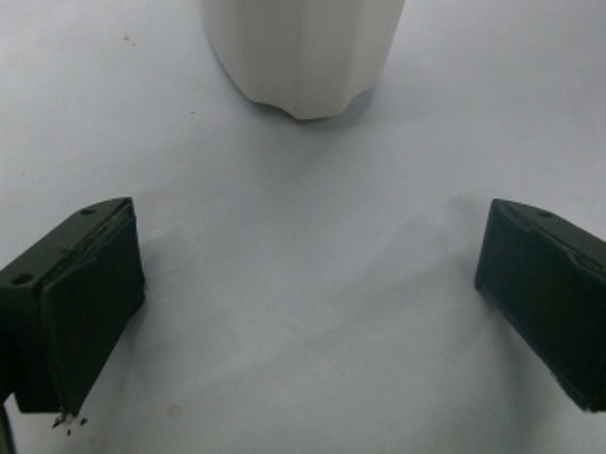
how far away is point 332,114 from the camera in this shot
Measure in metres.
About 0.118 metres
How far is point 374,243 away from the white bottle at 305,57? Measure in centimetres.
About 4.9 centimetres
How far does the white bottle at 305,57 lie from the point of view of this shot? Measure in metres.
About 0.098 metres
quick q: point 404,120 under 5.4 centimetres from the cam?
No
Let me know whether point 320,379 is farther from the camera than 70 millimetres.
Yes
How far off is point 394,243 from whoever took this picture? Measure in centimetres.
About 10.8 centimetres
